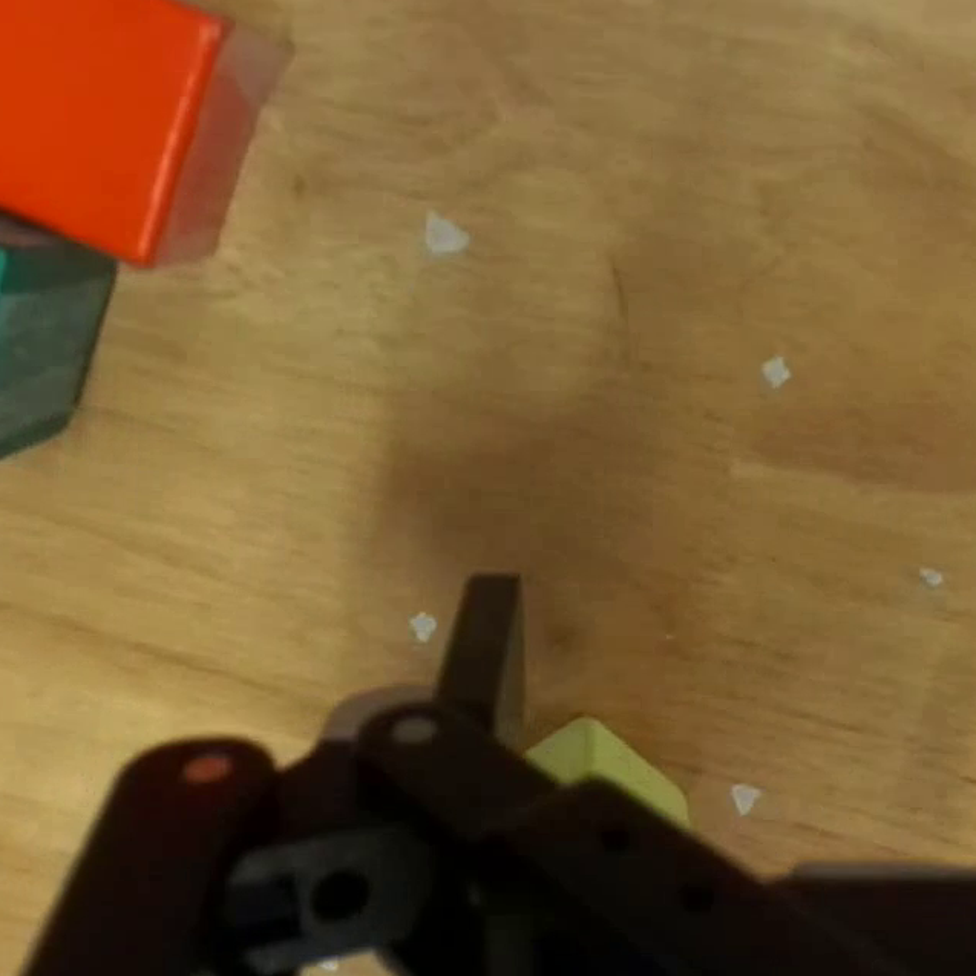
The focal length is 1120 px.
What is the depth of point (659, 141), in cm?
19.6
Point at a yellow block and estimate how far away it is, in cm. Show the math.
Pixel: (584, 753)
Edge pixels: (544, 739), (680, 788)
Size in the image = √((680 − 544)² + (788 − 739)²) = 145 px
Real size ≈ 2.9 cm
Distance = focal length × real size ÷ size in the image = 1120 × 2.9 ÷ 145 = 22.4 cm
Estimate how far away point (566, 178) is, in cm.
19.6
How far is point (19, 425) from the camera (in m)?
0.18
